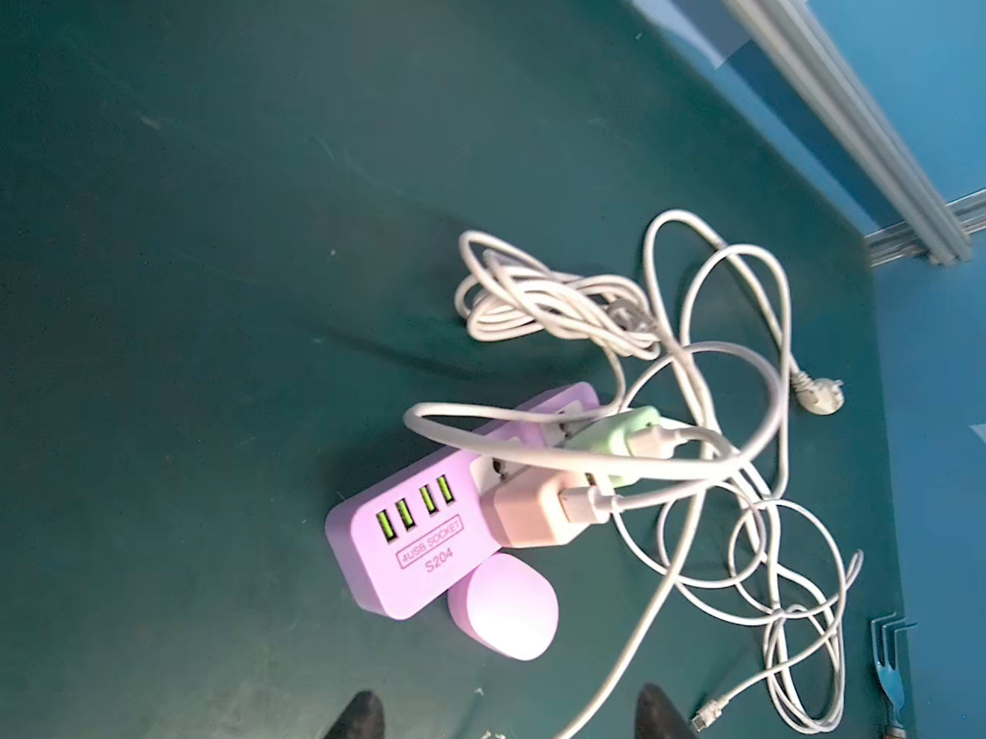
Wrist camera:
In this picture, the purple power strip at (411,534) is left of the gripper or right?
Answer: left
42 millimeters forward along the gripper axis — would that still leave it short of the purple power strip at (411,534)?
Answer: yes
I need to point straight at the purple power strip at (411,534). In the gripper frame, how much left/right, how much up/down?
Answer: left: 41 millimeters and down: 49 millimeters
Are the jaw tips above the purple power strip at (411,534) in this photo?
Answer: no
